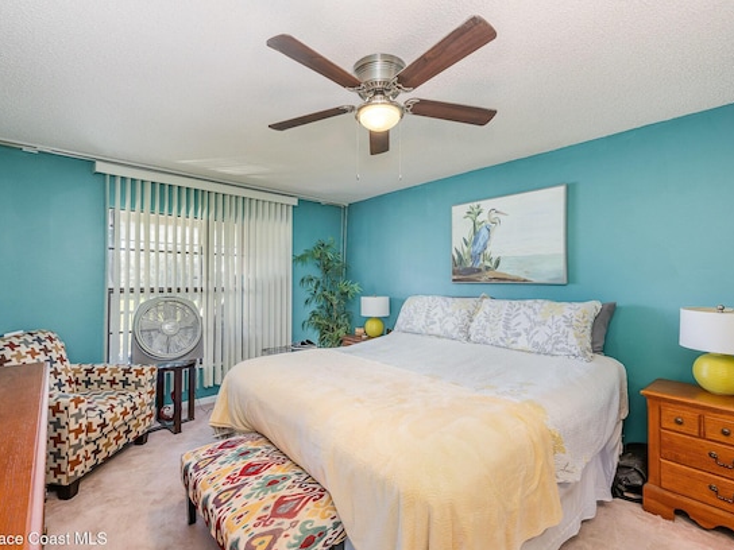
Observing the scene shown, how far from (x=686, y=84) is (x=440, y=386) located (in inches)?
85.1

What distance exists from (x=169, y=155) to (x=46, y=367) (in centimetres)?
192

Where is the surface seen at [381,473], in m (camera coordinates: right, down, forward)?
(0.04, 0.67, 1.23)

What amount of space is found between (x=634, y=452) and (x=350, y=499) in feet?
7.21

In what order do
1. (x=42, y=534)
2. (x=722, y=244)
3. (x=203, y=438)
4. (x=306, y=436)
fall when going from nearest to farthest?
(x=42, y=534) < (x=306, y=436) < (x=722, y=244) < (x=203, y=438)

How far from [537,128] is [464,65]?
108 centimetres

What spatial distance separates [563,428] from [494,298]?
6.04ft

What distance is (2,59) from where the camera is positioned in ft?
5.76

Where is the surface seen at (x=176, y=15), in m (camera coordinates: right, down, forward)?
(-0.80, -1.08, 1.50)

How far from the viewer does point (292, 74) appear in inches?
75.6

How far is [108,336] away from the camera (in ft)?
10.8

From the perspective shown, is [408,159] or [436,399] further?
[408,159]

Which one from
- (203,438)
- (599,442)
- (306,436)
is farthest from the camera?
(203,438)

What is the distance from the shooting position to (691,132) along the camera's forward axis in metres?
2.49

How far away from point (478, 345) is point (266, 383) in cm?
169

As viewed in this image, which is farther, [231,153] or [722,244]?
[231,153]

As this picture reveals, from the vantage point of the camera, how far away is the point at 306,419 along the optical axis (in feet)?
5.39

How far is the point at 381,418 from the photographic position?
1.52 meters

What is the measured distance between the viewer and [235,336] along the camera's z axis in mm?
4039

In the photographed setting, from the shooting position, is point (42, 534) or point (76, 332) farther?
point (76, 332)

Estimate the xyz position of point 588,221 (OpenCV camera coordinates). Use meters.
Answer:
(1.74, -0.42, 2.93)

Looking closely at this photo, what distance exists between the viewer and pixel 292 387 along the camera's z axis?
194 cm

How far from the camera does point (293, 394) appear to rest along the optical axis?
186 centimetres
